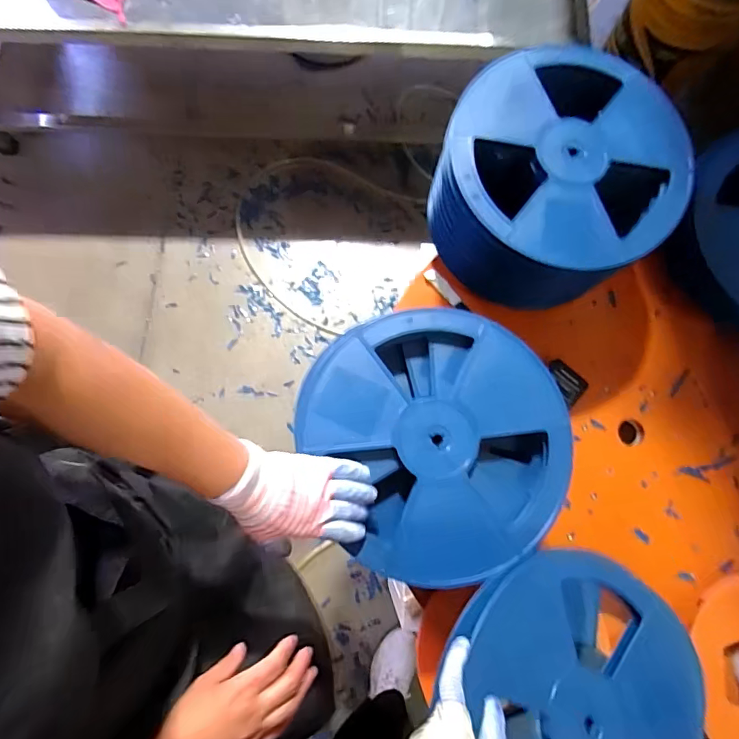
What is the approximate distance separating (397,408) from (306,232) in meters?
0.909

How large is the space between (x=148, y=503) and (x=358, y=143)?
1.117 m

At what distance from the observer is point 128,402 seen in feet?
1.092

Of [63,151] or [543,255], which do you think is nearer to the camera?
[543,255]

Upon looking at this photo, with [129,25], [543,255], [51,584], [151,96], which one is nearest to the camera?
[51,584]

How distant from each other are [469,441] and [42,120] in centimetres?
142.8

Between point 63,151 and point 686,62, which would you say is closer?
point 686,62

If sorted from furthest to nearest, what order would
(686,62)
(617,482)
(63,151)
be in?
(63,151) → (686,62) → (617,482)

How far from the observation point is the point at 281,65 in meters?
1.435

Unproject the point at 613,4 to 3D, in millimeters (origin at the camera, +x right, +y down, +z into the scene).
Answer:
(1003, -1499, 1979)

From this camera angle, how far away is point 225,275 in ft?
4.286

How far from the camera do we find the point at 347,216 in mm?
1359

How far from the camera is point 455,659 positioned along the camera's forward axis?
0.442 metres

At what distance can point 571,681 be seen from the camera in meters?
0.496

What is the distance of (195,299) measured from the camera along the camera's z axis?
129.8 cm

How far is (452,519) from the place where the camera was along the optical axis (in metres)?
0.556

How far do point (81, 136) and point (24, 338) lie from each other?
1293mm

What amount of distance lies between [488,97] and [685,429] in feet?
1.958

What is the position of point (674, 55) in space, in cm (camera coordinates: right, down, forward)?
(73.2, -75.3, 115.5)

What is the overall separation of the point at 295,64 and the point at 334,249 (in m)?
0.594

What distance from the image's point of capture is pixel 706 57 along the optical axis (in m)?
1.170

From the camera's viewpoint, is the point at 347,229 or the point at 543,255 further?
the point at 347,229

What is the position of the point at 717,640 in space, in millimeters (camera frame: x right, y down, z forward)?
(505, 394, 700)
